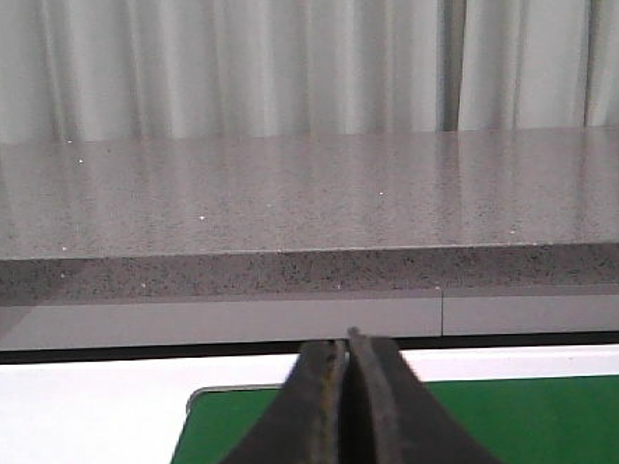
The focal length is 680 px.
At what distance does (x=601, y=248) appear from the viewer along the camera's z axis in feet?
1.832

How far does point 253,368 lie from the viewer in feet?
1.924

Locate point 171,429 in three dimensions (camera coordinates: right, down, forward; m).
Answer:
(-0.099, 0.142, 0.503)

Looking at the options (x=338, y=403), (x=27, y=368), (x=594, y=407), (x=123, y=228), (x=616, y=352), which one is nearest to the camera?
(x=338, y=403)

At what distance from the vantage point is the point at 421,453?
0.260 ft

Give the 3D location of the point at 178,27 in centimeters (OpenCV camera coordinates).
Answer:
(-21.3, -33.3, 112.9)

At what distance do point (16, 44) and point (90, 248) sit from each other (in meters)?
0.684

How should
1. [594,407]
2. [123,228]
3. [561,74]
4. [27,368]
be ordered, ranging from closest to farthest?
[594,407] < [27,368] < [123,228] < [561,74]

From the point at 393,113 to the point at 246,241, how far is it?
0.638 meters

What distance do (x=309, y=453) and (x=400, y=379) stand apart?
0.025m

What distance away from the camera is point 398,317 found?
23.56 inches

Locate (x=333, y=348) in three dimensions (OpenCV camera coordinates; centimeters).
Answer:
(0.4, 1.9, 11.4)

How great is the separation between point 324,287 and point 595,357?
235mm

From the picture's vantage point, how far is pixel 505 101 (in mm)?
1159

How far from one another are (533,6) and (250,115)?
498 mm

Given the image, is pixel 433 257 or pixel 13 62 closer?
pixel 433 257

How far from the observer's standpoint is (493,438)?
35.2cm

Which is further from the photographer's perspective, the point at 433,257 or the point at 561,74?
the point at 561,74

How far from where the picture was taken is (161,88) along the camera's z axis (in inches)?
45.94

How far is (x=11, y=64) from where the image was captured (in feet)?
3.784

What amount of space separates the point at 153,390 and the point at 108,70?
749mm

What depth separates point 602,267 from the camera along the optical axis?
0.565 meters

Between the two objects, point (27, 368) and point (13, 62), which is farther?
point (13, 62)
